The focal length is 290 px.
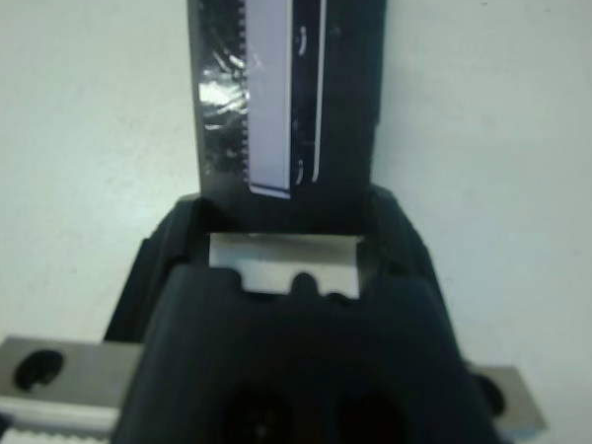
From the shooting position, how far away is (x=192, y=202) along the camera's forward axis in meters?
0.10

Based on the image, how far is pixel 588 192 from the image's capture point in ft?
0.44

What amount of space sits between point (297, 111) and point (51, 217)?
11.7cm

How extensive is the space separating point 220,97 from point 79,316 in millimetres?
105

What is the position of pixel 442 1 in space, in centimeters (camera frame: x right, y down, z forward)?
(7.2, -10.9, 14.4)

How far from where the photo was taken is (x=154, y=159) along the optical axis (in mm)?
129

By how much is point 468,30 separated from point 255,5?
110 millimetres

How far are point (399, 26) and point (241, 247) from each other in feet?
0.43

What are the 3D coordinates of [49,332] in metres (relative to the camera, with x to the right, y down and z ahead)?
(-0.102, 0.046, 0.114)

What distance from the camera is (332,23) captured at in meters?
0.10

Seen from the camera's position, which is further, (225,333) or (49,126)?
(49,126)

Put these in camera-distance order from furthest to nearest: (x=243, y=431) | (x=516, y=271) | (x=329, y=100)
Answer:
(x=516, y=271), (x=329, y=100), (x=243, y=431)

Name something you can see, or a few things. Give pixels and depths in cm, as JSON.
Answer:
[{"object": "lid", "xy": [288, 89], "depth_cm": 9.7}]

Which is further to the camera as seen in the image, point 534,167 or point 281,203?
point 534,167

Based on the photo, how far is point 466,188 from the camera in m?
0.13

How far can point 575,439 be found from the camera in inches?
4.75

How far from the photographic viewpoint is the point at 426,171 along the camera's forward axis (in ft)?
0.44

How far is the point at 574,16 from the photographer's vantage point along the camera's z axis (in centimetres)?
14.6
